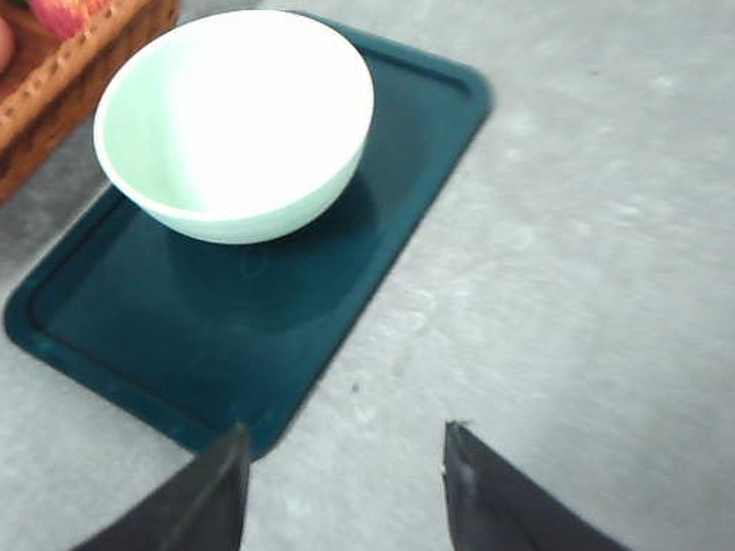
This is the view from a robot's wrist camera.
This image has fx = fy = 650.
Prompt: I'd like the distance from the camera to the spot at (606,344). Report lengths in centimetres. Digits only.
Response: 31.1

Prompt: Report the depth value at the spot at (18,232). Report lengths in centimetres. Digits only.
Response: 36.1

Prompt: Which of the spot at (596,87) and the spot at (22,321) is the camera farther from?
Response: spot at (596,87)

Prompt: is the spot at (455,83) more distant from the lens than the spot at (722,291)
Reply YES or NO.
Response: YES

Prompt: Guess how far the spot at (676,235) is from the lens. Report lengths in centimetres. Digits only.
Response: 33.9

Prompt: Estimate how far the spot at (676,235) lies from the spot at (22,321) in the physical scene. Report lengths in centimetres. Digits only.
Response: 33.2

